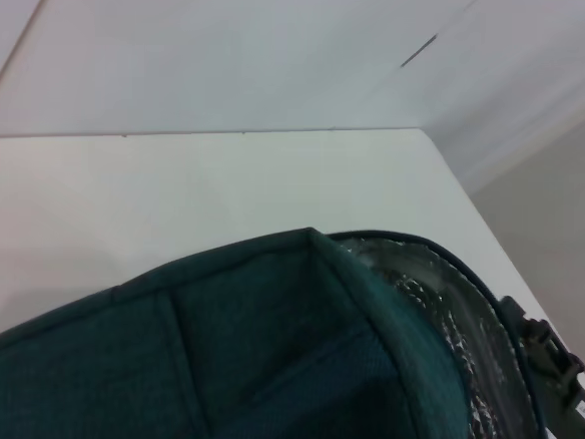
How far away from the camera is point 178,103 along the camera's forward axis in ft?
1.503

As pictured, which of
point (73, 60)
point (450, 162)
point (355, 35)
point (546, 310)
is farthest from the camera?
point (546, 310)

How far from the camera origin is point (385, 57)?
57.1cm

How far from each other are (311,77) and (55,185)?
0.788 ft

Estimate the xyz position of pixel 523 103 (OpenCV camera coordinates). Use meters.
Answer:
(0.379, -0.191, 1.021)

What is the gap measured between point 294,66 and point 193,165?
115mm

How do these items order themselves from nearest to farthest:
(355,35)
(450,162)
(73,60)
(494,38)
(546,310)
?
(73,60) < (355,35) < (494,38) < (450,162) < (546,310)

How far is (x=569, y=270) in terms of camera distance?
1.693m

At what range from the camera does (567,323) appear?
172.7cm

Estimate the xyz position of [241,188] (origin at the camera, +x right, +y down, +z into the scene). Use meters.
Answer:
(-0.043, -0.026, 0.519)

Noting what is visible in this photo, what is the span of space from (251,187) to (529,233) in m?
1.390

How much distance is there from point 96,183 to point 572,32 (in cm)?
64.7

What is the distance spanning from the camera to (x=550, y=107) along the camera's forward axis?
1174 millimetres

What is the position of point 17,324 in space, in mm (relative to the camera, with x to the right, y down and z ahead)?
(-148, 57, 329)

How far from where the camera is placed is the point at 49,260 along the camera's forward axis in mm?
362

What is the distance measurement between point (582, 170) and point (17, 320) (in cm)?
158.8

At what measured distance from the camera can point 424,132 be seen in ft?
2.863

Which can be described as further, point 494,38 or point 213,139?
point 494,38

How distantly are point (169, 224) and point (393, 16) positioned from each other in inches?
9.82

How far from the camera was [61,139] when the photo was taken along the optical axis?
0.416 metres

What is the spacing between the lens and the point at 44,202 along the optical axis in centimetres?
38.0

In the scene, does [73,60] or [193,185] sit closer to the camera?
[73,60]

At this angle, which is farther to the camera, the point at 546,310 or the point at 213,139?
the point at 546,310
